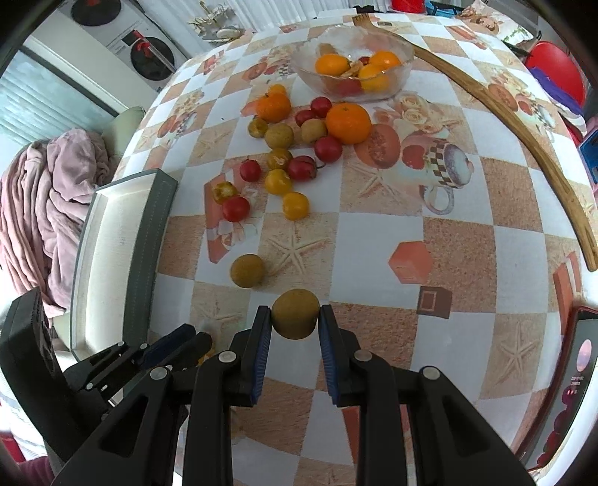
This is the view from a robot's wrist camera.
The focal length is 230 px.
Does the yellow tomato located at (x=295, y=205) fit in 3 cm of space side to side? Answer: Yes.
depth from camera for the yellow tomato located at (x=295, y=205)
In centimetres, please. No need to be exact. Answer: About 17 cm.
